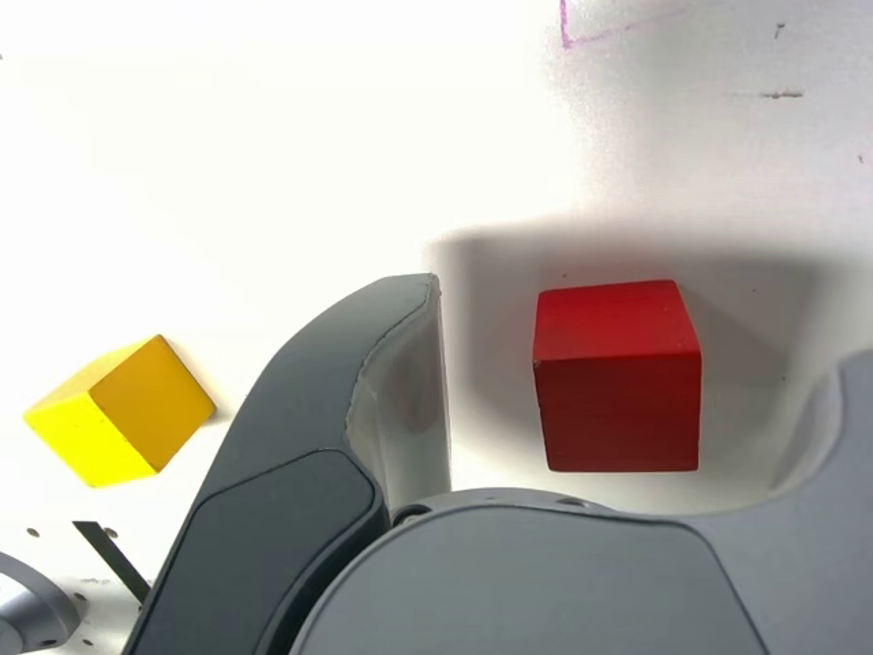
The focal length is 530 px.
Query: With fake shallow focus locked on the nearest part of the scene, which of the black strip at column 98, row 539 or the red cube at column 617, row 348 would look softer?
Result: the black strip
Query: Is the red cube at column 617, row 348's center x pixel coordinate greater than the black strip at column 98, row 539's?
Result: yes
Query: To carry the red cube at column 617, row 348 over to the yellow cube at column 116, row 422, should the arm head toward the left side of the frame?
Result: yes
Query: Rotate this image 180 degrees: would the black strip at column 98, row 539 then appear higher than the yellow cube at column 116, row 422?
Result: yes
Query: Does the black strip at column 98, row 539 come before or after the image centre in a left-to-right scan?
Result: before
